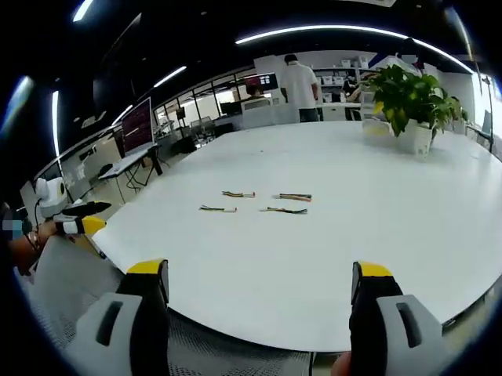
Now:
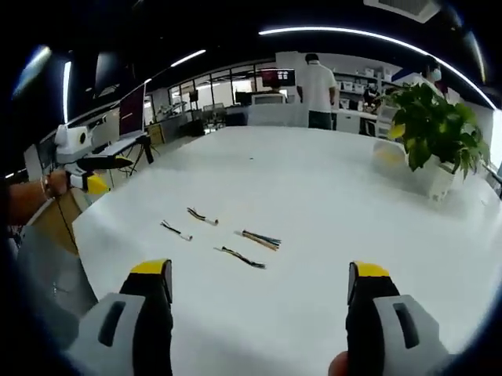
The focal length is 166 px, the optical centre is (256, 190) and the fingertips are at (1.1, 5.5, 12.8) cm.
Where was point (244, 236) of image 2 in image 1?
[281, 198]
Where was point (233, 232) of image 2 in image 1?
[271, 197]
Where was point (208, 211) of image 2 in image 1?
[241, 190]
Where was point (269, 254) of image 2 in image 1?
[306, 204]
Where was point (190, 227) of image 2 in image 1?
[232, 203]
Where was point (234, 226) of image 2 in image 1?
[270, 193]
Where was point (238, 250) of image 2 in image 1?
[281, 206]
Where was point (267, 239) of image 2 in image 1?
[302, 195]
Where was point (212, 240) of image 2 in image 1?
[255, 206]
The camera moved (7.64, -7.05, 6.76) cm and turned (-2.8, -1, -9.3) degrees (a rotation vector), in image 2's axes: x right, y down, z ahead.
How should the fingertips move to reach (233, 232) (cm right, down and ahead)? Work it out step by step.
In image 1: (271, 197)
Lens distortion: small
With the camera's turn undone = (271, 197) rotated by (2.8, 1, 9.3) degrees = (273, 191)
Shift in y = 191 - 232 = -41 px
Pixels from centre = 191 - 190 = 1 px
Depth = (focal length · move down - pixels from centre · move ahead) / shift = (166 · (-7.05) - 1 · 6.76) / (-41) = (-1170.3 - 6.76) / (-41) = -1177.06 / (-41) = 28.7 cm
Right of the camera ≈ -4.1 cm
Down from the camera ≈ 7.4 cm
Offset = (right, down, depth) - fingertips = (-4.1, 7.4, 28.7) - (1.1, 5.5, 12.8) = (-5.2, 1.9, 15.9) cm
Between the fingers? no
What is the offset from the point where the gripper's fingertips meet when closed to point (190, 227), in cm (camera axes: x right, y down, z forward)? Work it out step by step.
In image 1: (232, 203)
Lens distortion: too large to triangulate
Estimated depth ≈ 30.2 cm
Right of the camera ≈ -12.8 cm
Down from the camera ≈ 7.2 cm
Offset = (right, down, depth) - fingertips = (-12.8, 7.2, 30.2) - (1.1, 5.5, 12.8) = (-13.9, 1.7, 17.4) cm
Between the fingers? no
